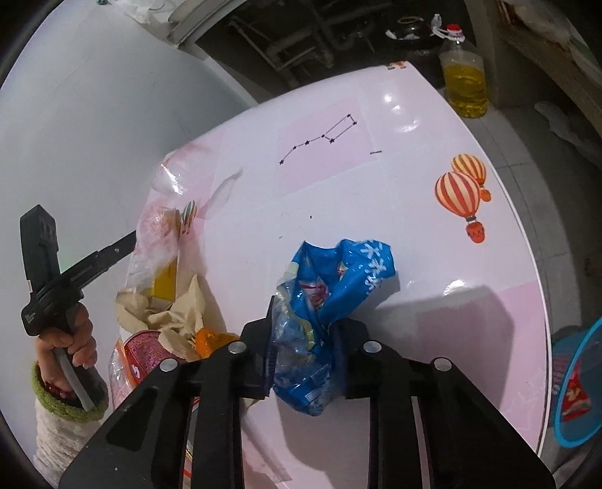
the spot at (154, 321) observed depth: 15.8cm
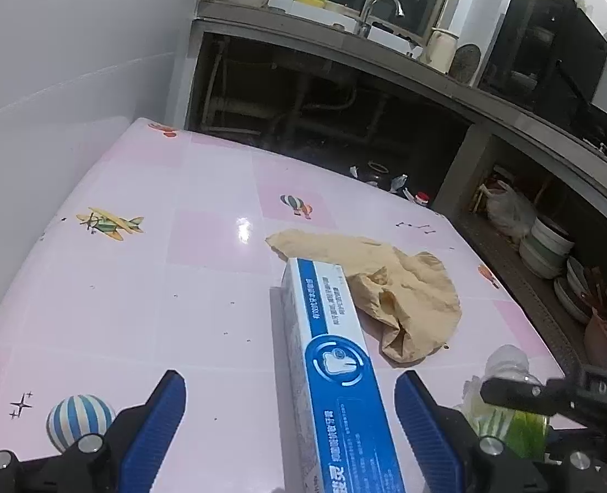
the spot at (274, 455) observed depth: 16.3cm
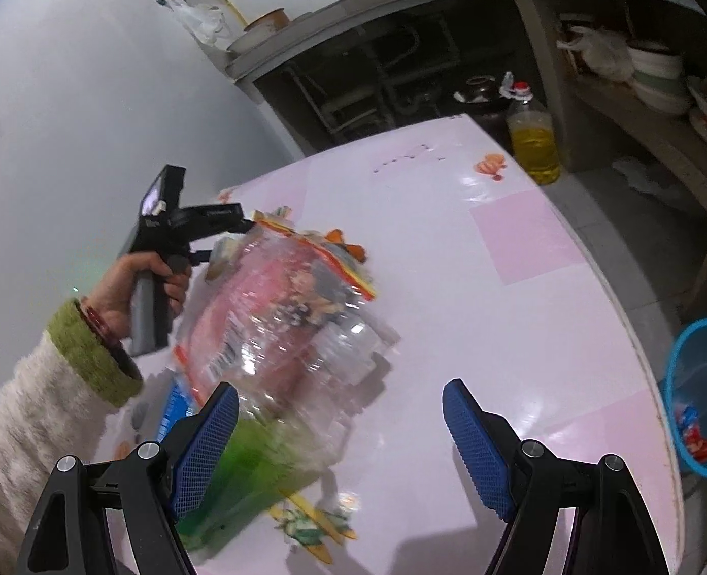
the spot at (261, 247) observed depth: 22.3cm
